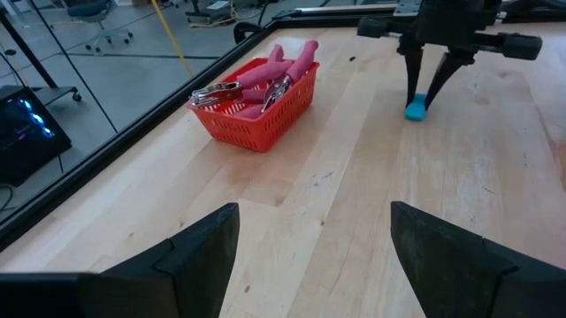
**How big is the sideways gap from the hand to the tool basket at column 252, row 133, and which way?**
Left by 5 cm

**How far the fingers are from the blue block?**
Approx. 29 cm

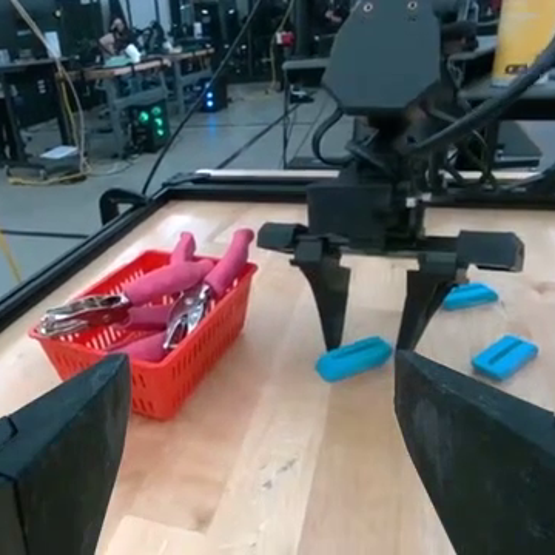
**How big is the sideways gap from the hand to the tool basket at column 164, row 380, and which way?**
Left by 4 cm

**How far the fingers are from the blue eraser at column 363, row 355?**
Approx. 27 cm

